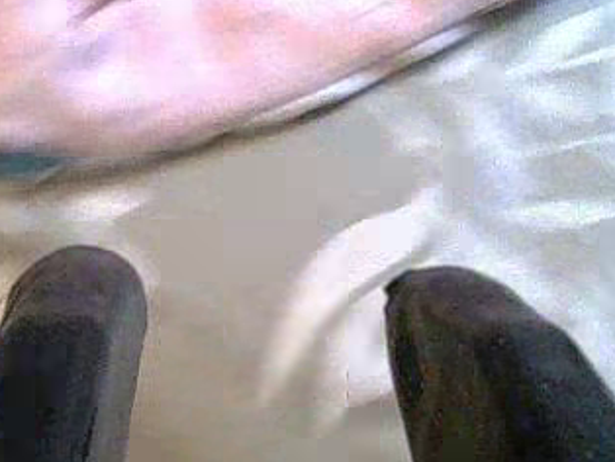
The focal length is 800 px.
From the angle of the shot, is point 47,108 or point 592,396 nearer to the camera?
point 592,396

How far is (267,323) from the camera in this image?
24.2cm

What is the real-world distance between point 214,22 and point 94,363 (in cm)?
18.1

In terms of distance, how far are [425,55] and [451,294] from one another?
177mm

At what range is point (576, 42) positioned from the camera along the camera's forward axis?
270mm

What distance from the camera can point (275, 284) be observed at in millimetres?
243

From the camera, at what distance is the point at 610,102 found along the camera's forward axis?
269mm

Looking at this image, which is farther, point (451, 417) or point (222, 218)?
point (222, 218)

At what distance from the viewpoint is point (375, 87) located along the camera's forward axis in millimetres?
255

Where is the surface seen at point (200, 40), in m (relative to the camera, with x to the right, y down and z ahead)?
(-0.033, -0.057, 0.233)

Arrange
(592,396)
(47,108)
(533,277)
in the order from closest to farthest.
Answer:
(592,396)
(47,108)
(533,277)

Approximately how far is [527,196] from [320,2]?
90 millimetres

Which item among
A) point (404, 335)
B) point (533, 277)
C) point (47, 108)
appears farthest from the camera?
point (533, 277)

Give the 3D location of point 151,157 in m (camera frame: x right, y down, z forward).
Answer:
(-0.049, -0.023, 0.239)

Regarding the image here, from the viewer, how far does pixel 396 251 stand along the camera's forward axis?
0.250 metres

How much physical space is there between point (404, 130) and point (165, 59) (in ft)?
0.260

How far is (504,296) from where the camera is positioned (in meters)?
0.092

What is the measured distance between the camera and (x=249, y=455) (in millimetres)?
246

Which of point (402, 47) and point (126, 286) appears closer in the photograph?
point (126, 286)

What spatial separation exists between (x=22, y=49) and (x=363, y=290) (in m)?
0.125

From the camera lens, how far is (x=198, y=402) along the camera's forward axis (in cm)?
24.4

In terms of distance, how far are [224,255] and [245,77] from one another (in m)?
0.055

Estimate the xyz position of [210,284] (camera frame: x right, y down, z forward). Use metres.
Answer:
(-0.031, 0.017, 0.241)
